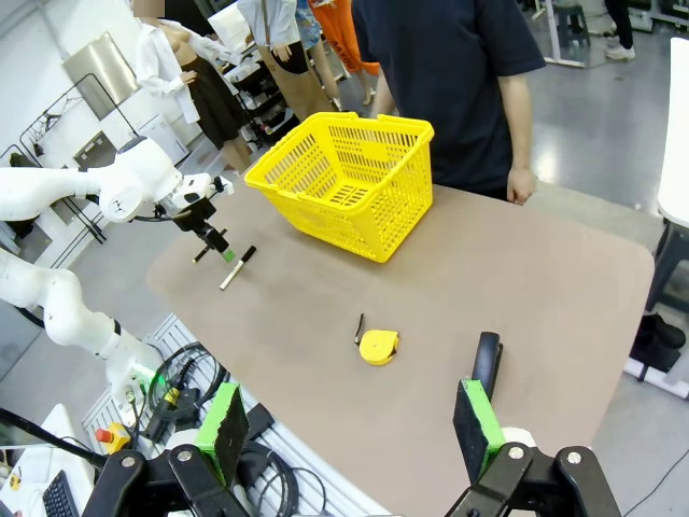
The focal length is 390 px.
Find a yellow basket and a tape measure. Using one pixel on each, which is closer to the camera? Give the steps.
Yellow basket: at (348, 177), depth ≈ 97.0 cm
Tape measure: at (377, 347), depth ≈ 63.0 cm
Comparison: 63.0 < 97.0
Closer: tape measure
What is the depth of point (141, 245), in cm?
322.3
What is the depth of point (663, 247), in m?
1.13
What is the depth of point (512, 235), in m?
0.69
